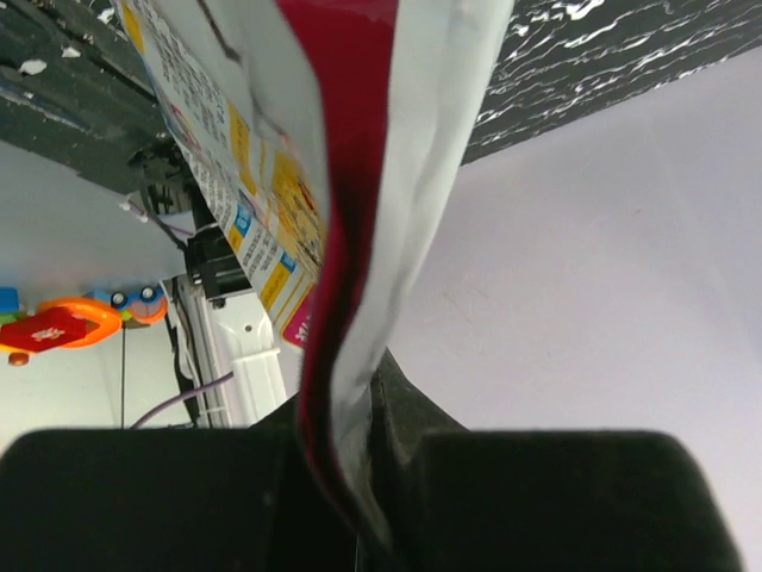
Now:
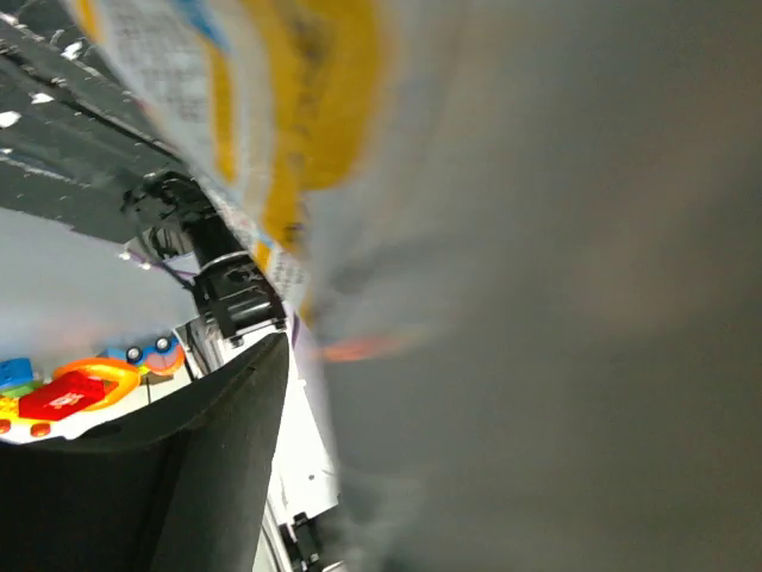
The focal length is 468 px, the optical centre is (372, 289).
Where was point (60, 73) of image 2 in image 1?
[90, 31]
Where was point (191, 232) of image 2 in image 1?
[190, 194]
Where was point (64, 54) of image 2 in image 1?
[100, 17]
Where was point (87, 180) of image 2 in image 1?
[101, 132]
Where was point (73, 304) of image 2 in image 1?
[67, 244]
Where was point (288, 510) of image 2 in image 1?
hidden
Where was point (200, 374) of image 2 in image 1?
[179, 328]
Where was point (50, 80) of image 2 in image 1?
[81, 36]
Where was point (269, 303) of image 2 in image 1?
hidden
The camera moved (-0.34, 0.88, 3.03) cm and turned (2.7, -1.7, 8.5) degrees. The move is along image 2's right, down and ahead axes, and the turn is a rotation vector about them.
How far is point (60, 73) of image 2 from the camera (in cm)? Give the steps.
Match in image 1: (90, 31)
Lens distortion: small
Without the rotation = (90, 31) rotated by (-2.7, 1.7, -8.5) degrees = (83, 105)
Parallax in y = 105 − 73 = 32 px
Pixels from centre = 105 − 289 = -184 px
Depth = (focal length × move down − pixels from centre × move ahead) ÷ parallax = (468 × 0.88 − (-184) × 3.03) ÷ 32 = (411.84 − (-557.52)) ÷ 32 = 969.36 ÷ 32 = 30.3 cm
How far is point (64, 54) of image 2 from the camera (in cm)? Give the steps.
Match in image 1: (100, 17)
Lens distortion: small
Without the rotation = (100, 17) rotated by (-2.7, 1.7, -8.5) degrees = (90, 90)
Parallax in y = 90 − 54 = 36 px
Pixels from centre = 90 − 289 = -199 px
Depth = (focal length × move down − pixels from centre × move ahead) ÷ parallax = (468 × 0.88 − (-199) × 3.03) ÷ 36 = (411.84 − (-602.97)) ÷ 36 = 1014.81 ÷ 36 = 28.2 cm
